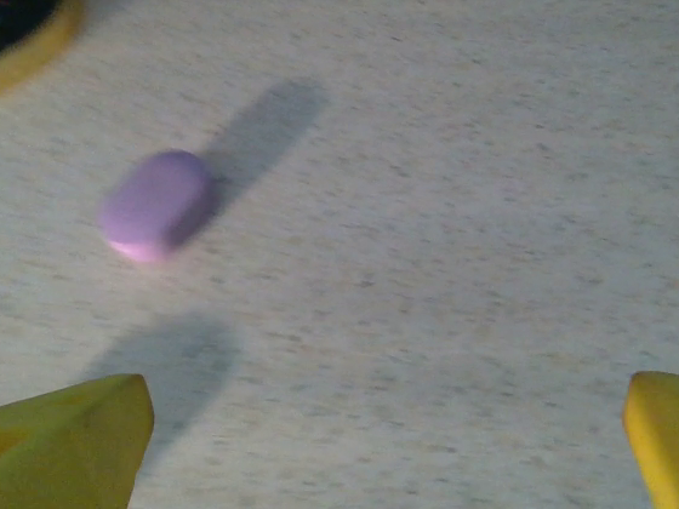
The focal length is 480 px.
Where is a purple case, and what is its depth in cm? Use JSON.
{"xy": [154, 204], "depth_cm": 22.6}
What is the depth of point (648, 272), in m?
0.235
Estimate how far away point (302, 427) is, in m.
0.199
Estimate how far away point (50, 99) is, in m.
0.301
